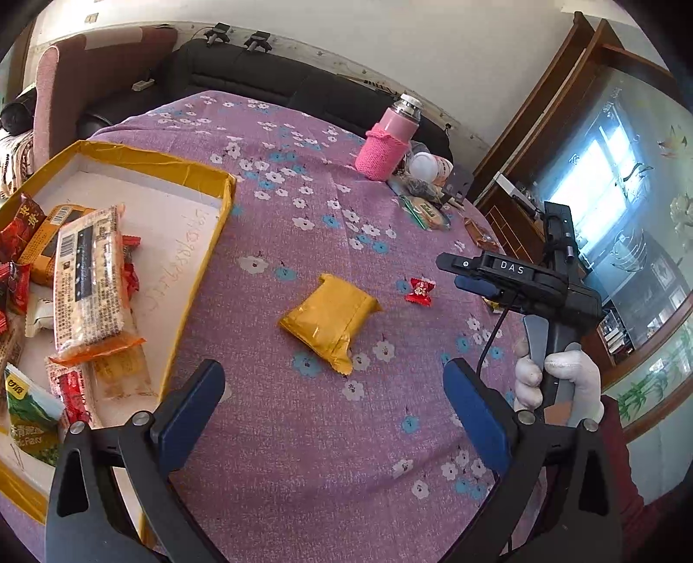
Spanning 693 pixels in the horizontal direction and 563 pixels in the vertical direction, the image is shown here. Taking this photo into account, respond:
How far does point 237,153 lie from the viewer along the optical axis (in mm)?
334

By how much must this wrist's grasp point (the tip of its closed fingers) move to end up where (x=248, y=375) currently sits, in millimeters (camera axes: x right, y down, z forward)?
(-59, 30, 43)

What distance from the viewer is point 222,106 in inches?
18.50

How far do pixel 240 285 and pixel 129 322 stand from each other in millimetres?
110

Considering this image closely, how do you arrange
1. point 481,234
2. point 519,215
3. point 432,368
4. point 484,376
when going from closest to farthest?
point 432,368
point 484,376
point 481,234
point 519,215

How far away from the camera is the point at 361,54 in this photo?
1178 mm

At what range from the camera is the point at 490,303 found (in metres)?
0.392

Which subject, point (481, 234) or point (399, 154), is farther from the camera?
point (481, 234)

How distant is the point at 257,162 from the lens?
0.348 meters

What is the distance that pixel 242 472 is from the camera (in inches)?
4.99

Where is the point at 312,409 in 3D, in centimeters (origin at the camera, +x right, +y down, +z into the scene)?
(-1.5, 9.1, 17.8)

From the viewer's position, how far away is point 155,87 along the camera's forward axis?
92.4 centimetres

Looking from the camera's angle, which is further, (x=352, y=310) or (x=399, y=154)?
(x=399, y=154)

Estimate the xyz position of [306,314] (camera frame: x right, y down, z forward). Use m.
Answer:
(-0.022, 0.024, 0.211)

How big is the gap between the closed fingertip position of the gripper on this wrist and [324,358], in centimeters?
7.5

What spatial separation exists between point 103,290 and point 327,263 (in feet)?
0.707

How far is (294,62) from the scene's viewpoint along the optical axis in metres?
1.127

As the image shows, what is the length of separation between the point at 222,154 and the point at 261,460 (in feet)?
1.205

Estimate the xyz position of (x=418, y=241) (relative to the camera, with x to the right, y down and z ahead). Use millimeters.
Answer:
(136, -68, 412)

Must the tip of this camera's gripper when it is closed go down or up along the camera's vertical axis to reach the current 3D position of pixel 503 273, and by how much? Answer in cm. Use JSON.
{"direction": "up", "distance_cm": 4.3}

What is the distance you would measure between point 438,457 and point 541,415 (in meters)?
0.101

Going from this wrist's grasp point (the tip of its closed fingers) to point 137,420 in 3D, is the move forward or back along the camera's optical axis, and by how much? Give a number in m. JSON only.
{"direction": "back", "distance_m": 0.071}

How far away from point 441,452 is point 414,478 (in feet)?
0.133

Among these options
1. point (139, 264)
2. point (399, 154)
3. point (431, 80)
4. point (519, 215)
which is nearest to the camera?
point (139, 264)

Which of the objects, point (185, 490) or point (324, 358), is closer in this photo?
point (185, 490)

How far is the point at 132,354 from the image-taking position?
0.128 metres

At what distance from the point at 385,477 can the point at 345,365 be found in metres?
0.096
